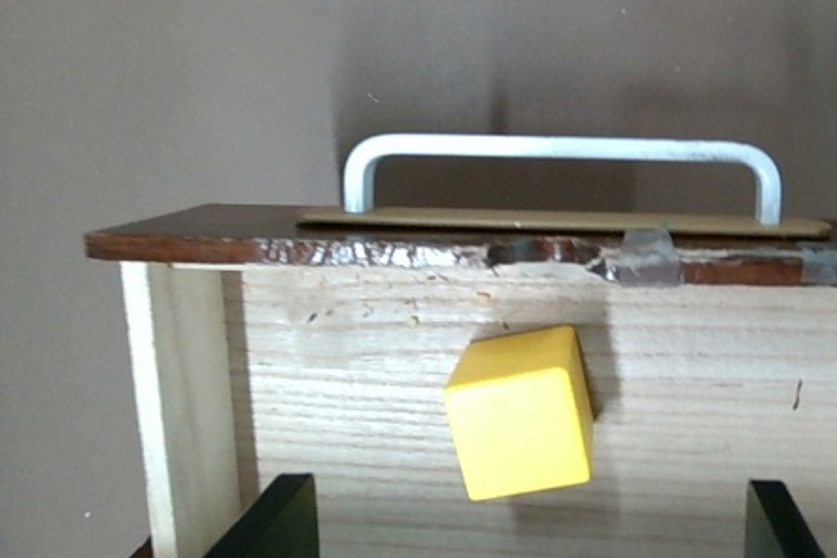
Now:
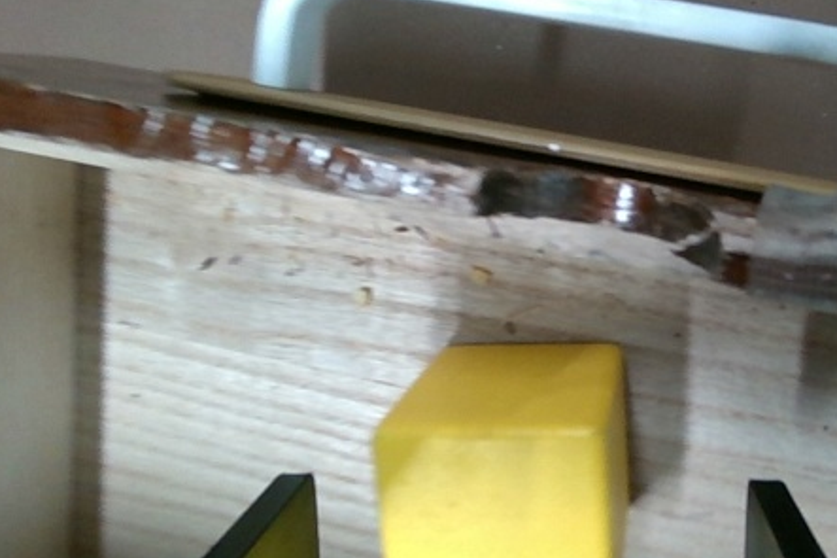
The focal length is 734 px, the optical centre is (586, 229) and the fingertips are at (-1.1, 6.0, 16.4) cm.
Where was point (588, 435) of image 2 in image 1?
[559, 372]
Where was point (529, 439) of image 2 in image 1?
[526, 384]
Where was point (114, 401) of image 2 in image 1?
[259, 415]
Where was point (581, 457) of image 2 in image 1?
[557, 385]
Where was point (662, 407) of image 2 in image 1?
[603, 358]
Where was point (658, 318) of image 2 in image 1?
[592, 306]
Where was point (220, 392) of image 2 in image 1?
[329, 397]
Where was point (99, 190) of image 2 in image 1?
[237, 283]
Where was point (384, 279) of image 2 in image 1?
[424, 309]
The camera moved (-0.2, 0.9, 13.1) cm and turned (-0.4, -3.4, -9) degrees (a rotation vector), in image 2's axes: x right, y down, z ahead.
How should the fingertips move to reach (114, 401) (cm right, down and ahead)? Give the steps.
In image 1: (259, 415)
Lens distortion: small
With the camera's turn undone = (259, 415) rotated by (0.4, 3.4, 9) degrees = (286, 356)
Shift in x = 286 - 114 = 172 px
Pixels from centre = 286 - 586 = -300 px
Depth = (focal length * move right - pixels from centre * move ahead) / shift = (734 * (-0.2) - (-300) * 13.1) / 172 = (-146.8 - (-3930)) / 172 = 3783.2 / 172 = 22.0 cm
Right of the camera ≈ -14.3 cm
Down from the camera ≈ 5.2 cm
Offset = (right, down, depth) - fingertips = (-14.3, 5.2, 22.0) - (-1.1, 6.0, 16.4) = (-13.2, -0.8, 5.6) cm
Between the fingers? no
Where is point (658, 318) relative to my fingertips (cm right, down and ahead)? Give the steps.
In image 1: (592, 306)
Lens distortion: small
With the camera's turn undone = (592, 306) rotated by (0.4, 3.4, 9) degrees = (624, 304)
Shift in x = 624 - 658 = -34 px
Pixels from centre = 624 - 586 = 38 px
Depth = (focal length * move right - pixels from centre * move ahead) / shift = (734 * (-0.2) - 38 * 13.1) / (-34) = (-146.8 - 497.8) / (-34) = -644.6 / (-34) = 19.0 cm
Right of the camera = (x - centre x) * depth / focal length = (658 - 586) * 19.0 / 734 = 1.9 cm
Down from the camera = (y - centre y) * depth / focal length = (318 - 229) * 19.0 / 734 = 2.3 cm
Offset = (right, down, depth) - fingertips = (1.9, 2.3, 19.0) - (-1.1, 6.0, 16.4) = (3.0, -3.7, 2.6) cm
Between the fingers? no
